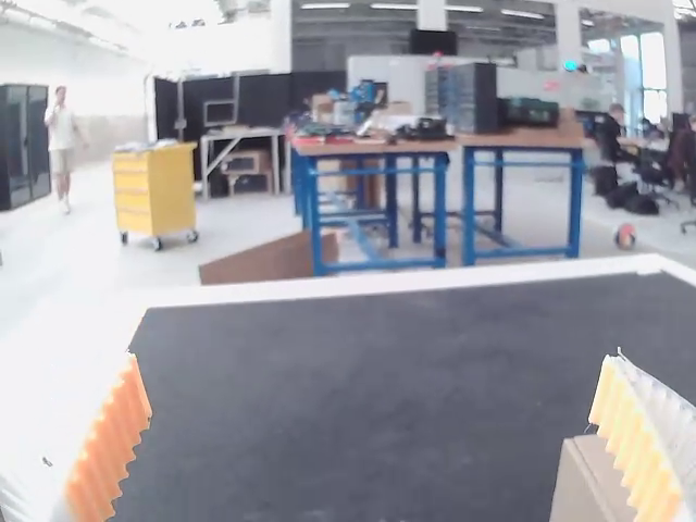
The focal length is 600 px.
Q1. In this picture, how far from the camera is the surface at 14,340?
A1. 0.79 metres, roughly.

Q2. Where along the depth axis is the surface at 257,66, counting from the camera?
A2. Estimated at 8.06 metres.

Q3. Say the depth of the box at 584,486.
A3. It's roughly 0.34 metres from the lens.

Q4. Work out how far the surface at 598,241 is from the camera's viewpoint.
A4. It's about 4.25 metres away.

Q5. Where along the depth axis is the surface at 617,67, counting from the camera?
A5. Close to 7.39 metres.

Q6. In terms of distance to the camera, which is greater: the surface at 531,460 or the surface at 600,476?
A6. Farther: the surface at 531,460

Q7. What distance separates the surface at 171,19 from the camera?
A7. Its depth is about 7.99 metres.

Q8. What is the direct line distance between the box at 584,486 and the surface at 14,340?
A8. I get 0.84 metres.

